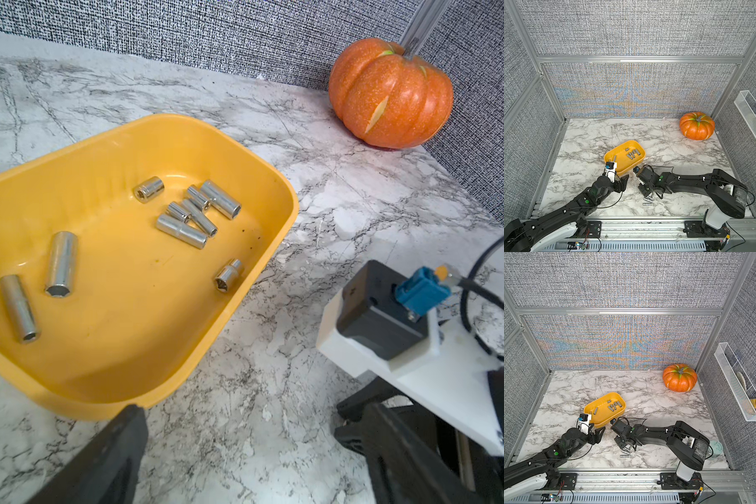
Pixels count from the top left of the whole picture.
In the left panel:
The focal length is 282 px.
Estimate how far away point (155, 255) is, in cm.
24.1
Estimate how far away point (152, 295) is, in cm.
22.1
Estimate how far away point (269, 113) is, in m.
0.46
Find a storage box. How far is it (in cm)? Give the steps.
Pixel: (12, 205)
Endpoints: (8, 170), (218, 335)
Size in the image = sqrt((218 - 8)**2 + (335 - 170)**2) = 267 px
True size ~ 15.7 cm
Depth = focal length * true size / size in the image = 282 * 15.7 / 267 = 16.6 cm
